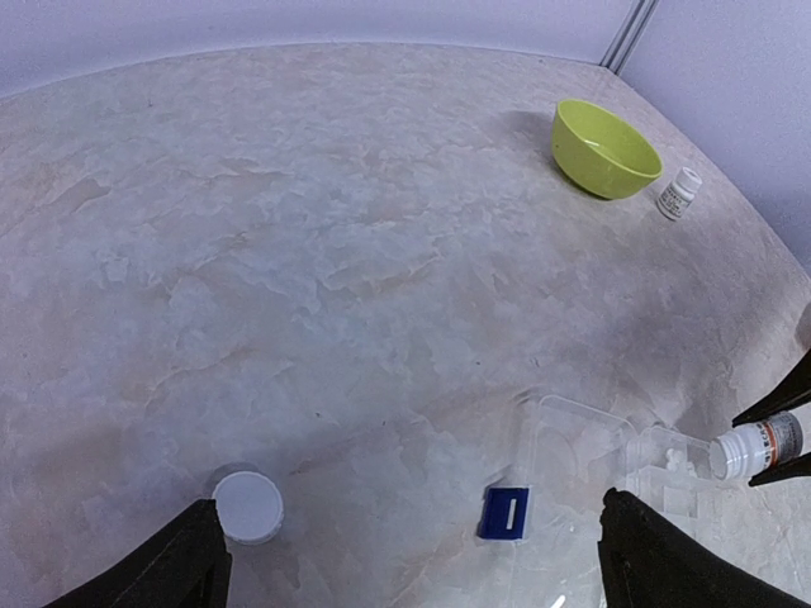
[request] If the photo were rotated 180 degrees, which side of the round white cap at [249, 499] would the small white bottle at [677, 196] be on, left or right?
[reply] left
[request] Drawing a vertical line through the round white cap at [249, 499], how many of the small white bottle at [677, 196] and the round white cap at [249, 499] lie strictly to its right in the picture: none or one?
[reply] one
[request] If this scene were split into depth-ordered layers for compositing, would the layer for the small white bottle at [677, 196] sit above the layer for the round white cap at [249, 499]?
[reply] no
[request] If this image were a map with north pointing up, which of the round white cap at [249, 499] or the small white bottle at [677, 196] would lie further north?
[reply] the small white bottle
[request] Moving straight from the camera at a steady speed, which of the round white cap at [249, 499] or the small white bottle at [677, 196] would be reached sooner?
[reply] the round white cap
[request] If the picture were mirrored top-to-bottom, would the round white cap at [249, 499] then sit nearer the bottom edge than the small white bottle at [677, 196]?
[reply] no
